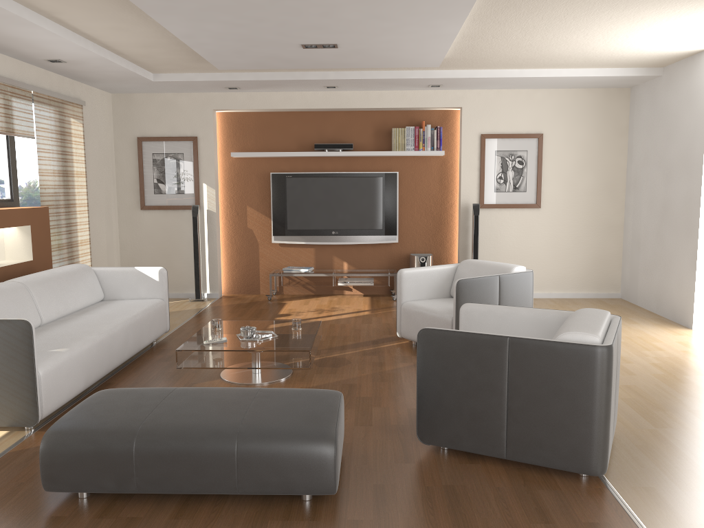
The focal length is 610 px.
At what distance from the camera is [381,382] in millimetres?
4286

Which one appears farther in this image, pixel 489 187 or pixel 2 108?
pixel 489 187

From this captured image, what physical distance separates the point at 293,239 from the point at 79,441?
17.2 ft

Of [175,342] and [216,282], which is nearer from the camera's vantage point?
[175,342]

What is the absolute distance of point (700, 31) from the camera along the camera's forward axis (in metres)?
4.92

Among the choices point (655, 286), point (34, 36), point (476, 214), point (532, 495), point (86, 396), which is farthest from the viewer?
point (476, 214)

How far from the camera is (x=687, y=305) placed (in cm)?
590

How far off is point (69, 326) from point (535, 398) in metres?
3.31

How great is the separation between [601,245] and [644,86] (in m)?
1.87

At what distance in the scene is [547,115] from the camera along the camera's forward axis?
23.8ft

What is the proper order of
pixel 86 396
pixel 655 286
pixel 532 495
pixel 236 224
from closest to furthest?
pixel 532 495, pixel 86 396, pixel 655 286, pixel 236 224

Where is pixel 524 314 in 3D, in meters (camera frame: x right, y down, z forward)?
(1.00, 0.29, 3.53)

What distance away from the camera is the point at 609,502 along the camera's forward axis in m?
2.64

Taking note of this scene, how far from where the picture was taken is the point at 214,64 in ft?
18.7

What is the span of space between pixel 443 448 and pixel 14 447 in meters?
2.28

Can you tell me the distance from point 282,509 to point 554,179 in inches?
230

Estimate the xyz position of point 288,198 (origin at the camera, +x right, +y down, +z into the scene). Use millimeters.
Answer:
(-796, -822, 7630)

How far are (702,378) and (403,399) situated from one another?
220 centimetres

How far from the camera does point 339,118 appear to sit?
24.9 ft

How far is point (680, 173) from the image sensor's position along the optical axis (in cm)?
603

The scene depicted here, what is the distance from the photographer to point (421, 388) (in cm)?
311

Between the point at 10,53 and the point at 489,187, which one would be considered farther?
the point at 489,187

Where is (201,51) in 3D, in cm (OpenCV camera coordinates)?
(-127, -179, 514)
